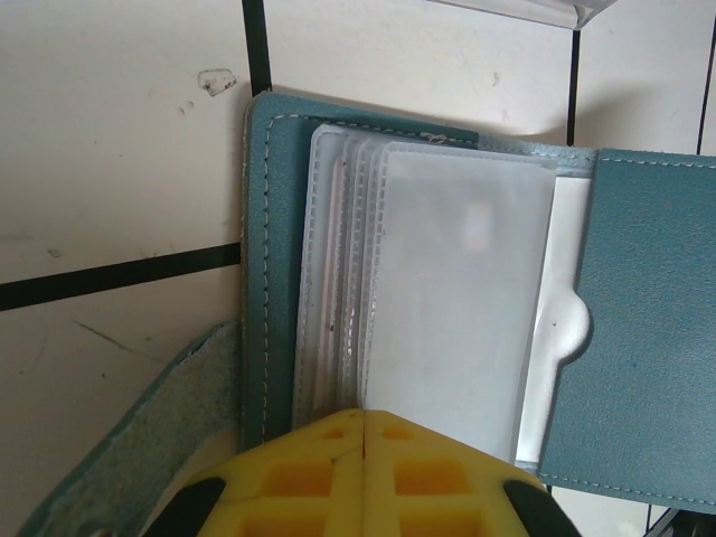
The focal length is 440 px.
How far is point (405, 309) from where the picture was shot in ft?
0.29

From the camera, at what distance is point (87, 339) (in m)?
0.07

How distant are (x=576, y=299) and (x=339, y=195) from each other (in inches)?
2.76

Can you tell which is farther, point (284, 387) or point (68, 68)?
point (284, 387)

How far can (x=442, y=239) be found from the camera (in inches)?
3.44

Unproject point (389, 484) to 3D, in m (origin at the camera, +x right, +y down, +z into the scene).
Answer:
(0.005, 0.030, 0.062)

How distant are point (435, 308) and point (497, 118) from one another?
57mm

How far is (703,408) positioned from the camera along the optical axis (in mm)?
114

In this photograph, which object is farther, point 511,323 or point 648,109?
point 648,109

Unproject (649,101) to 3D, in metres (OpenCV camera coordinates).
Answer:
(0.106, -0.061, 0.158)

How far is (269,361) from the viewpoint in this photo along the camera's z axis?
8.3 centimetres

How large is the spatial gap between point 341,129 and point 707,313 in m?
0.10

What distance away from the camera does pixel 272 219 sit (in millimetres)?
81

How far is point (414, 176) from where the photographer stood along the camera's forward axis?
0.08 meters

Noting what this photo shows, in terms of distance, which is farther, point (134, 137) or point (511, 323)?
point (511, 323)

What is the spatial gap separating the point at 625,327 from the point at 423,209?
2.62 inches

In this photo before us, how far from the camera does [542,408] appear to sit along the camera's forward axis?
11.9cm

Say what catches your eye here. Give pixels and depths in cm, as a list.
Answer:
- open card holder [649, 324]: 11.0 cm
- pale credit cards [460, 302]: 9.3 cm
